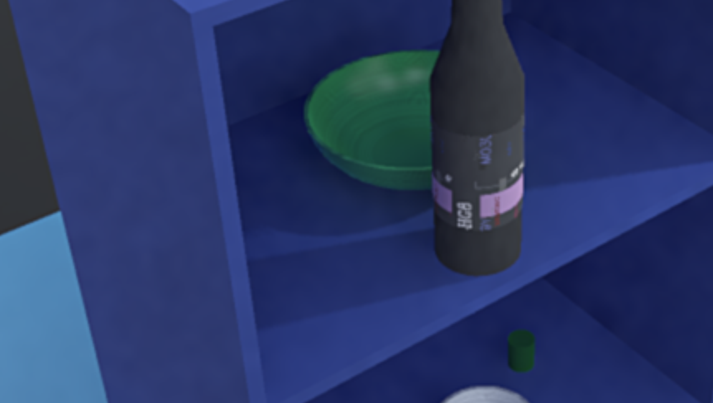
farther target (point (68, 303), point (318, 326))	point (68, 303)
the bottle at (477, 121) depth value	81.3 cm
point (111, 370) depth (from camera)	106.5 cm
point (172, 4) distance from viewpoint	64.7 cm
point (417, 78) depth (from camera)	104.2 cm
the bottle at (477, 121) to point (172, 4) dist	23.7 cm
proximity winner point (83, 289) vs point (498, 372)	point (83, 289)
